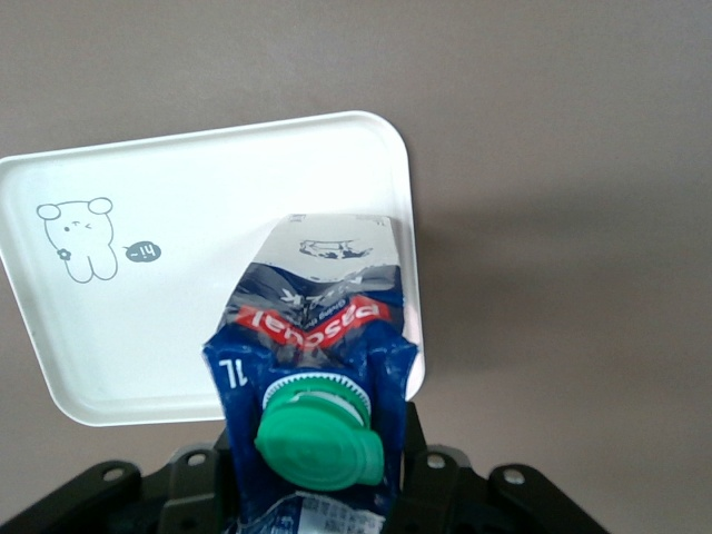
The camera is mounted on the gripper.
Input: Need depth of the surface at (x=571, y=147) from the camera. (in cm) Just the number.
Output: 28.3
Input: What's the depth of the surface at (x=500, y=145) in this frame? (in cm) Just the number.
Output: 28.6
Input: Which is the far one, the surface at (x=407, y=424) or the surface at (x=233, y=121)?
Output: surface at (x=233, y=121)
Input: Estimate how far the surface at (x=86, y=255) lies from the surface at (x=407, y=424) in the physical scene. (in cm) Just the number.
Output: 29.6
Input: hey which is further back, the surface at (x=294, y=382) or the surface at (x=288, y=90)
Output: surface at (x=288, y=90)
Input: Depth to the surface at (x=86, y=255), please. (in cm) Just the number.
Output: 32.3
